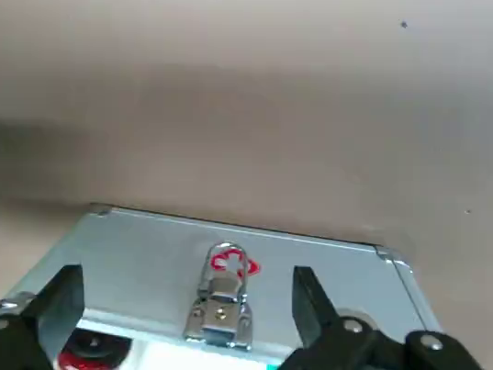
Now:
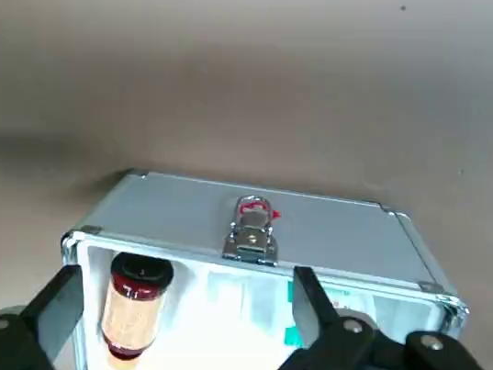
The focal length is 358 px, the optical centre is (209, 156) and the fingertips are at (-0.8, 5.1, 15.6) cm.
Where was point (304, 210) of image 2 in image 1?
[287, 259]
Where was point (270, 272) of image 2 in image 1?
[242, 358]
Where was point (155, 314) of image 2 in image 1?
out of view
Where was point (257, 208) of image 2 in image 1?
[232, 261]
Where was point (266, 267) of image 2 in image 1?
[238, 352]
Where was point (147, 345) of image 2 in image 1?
out of view
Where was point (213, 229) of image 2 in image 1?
[177, 291]
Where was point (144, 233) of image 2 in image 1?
[95, 301]
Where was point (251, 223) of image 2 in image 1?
[221, 289]
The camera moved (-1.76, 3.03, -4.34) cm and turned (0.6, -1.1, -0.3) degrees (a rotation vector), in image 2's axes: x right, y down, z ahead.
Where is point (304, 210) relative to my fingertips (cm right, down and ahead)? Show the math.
Same point in image 1: (287, 259)
Lens distortion: small
Without the rotation = (287, 259) rotated by (-0.6, 1.1, 0.3) degrees = (294, 264)
Parallax in y = 264 − 210 = 54 px
Pixels from centre = 264 − 156 = 108 px
Depth = (focal length × move down − pixels from centre × move ahead) / parallax = (358 × 3.03 − 108 × (-4.34)) / 54 = (1084.74 − (-468.72)) / 54 = 1553.46 / 54 = 28.8 cm
Right of the camera = (x − centre x) × depth / focal length = (304 − 209) × 28.8 / 358 = 7.6 cm
Down from the camera = (y − centre y) × depth / focal length = (210 − 156) × 28.8 / 358 = 4.3 cm
From the fingertips = (right, down, depth) − fingertips = (7.6, 4.3, 28.8) − (-0.8, 5.1, 15.6) = (8.4, -0.8, 13.2) cm
Would the fingertips close on that exact spot? no
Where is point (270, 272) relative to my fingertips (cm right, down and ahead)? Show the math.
Same point in image 1: (242, 358)
Lens distortion: small
Without the rotation = (242, 358) rotated by (-0.6, 1.1, 0.3) degrees = (248, 364)
Parallax in y = 364 − 272 = 92 px
Pixels from centre = 364 − 156 = 208 px
Depth = (focal length × move down − pixels from centre × move ahead) / parallax = (358 × 3.03 − 208 × (-4.34)) / 92 = (1084.74 − (-902.72)) / 92 = 1987.46 / 92 = 21.6 cm
Right of the camera = (x − centre x) × depth / focal length = (270 − 209) × 21.6 / 358 = 3.7 cm
Down from the camera = (y − centre y) × depth / focal length = (272 − 156) × 21.6 / 358 = 7.0 cm
From the fingertips = (right, down, depth) − fingertips = (3.7, 7.0, 21.6) − (-0.8, 5.1, 15.6) = (4.5, 1.9, 6.0) cm
Would the fingertips close on that exact spot? no
